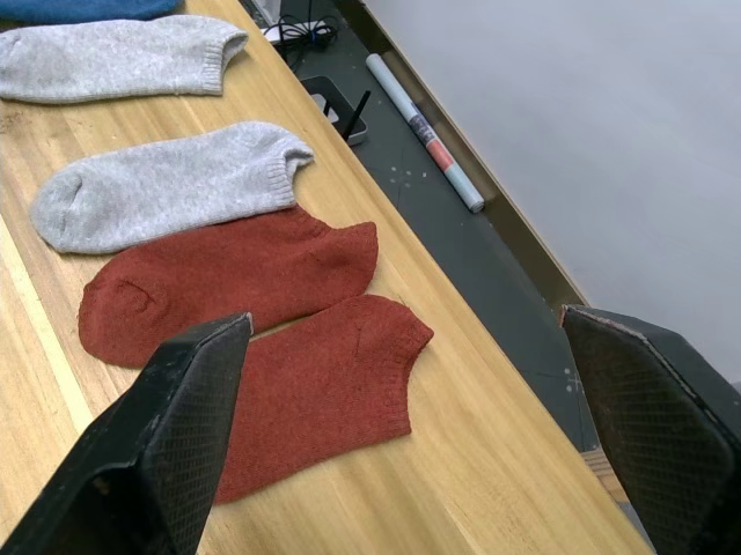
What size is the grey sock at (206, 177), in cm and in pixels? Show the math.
Physical size: about 19.3 cm
Edge pixels: (33, 221), (310, 151)
Apparent size = sqrt((310 - 33)^2 + (221 - 151)^2) = 286 px
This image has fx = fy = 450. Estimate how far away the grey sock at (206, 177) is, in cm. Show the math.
Distance from the camera = focal length * physical size / apparent size = 450 * 19.3 / 286 = 30.4 cm
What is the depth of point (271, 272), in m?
0.301
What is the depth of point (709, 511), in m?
0.061
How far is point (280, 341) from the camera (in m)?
0.280
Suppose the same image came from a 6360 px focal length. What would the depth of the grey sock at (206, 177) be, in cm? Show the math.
Distance from the camera = focal length * physical size / apparent size = 6360 * 19.3 / 286 = 429.2 cm
